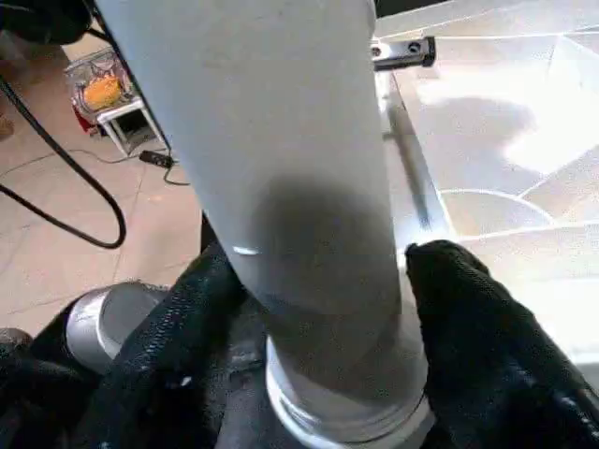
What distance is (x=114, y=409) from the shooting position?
0.188ft

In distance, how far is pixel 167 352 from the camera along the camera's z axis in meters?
0.06

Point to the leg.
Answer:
[282, 140]

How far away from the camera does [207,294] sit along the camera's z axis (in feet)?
0.26
